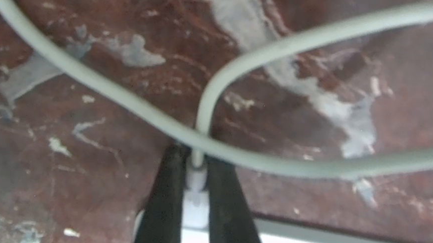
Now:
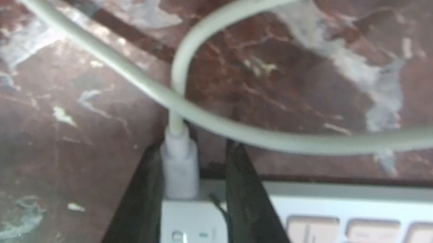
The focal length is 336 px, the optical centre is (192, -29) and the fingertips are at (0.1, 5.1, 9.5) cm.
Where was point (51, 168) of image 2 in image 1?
[47, 195]
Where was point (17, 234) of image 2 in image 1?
out of view
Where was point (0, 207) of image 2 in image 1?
[0, 232]
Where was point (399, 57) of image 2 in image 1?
[369, 95]
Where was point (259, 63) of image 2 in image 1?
[238, 99]
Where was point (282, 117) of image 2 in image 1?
[263, 148]
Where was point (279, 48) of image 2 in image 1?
[256, 86]
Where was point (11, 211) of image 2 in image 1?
[10, 236]
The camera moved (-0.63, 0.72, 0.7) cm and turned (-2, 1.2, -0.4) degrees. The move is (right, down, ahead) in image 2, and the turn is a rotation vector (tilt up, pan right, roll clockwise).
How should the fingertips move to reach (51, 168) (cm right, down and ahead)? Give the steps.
In image 1: (47, 195)
Lens distortion: small, but non-square pixels can throw off triangulation
Depth ≈ 10.5 cm
Right of the camera ≈ -4.4 cm
Down from the camera ≈ 5.7 cm
Offset = (right, down, depth) - fingertips = (-4.4, 5.7, 10.5) - (0.1, 5.1, 9.5) = (-4.5, 0.6, 1.0) cm
Between the fingers? maybe
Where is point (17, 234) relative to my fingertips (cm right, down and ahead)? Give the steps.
In image 1: out of view, so can't triangulate
Depth ≈ 12.3 cm
Right of the camera ≈ -6.4 cm
Down from the camera ≈ 9.0 cm
Offset = (right, down, depth) - fingertips = (-6.4, 9.0, 12.3) - (0.1, 5.1, 9.5) = (-6.5, 3.9, 2.8) cm
Between the fingers? no
